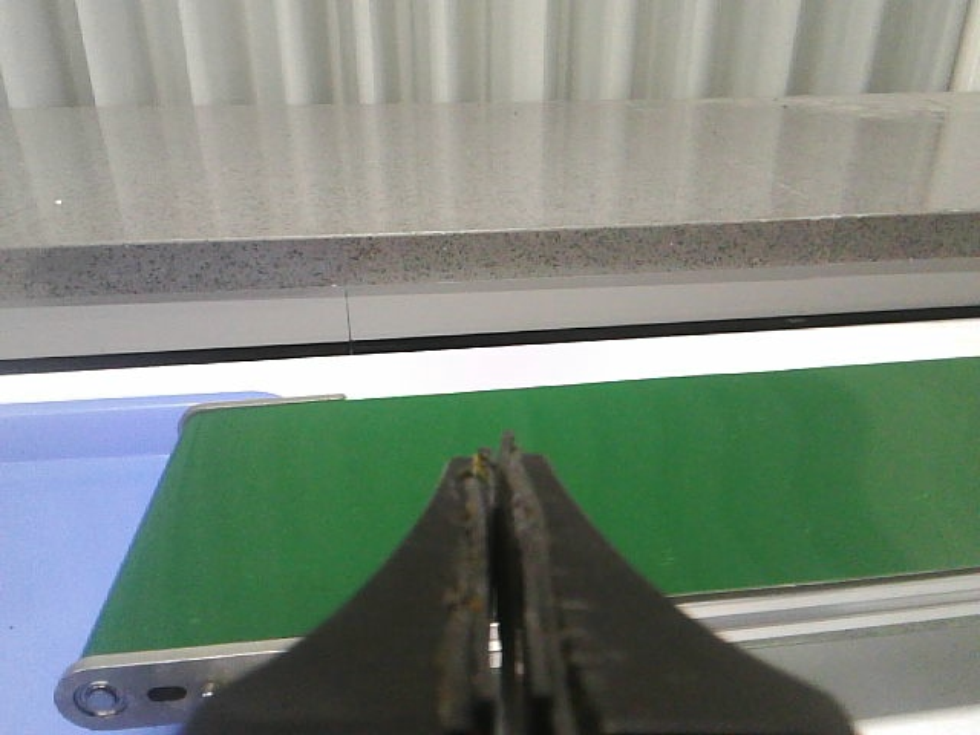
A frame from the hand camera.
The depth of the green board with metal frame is 11.7 inches.
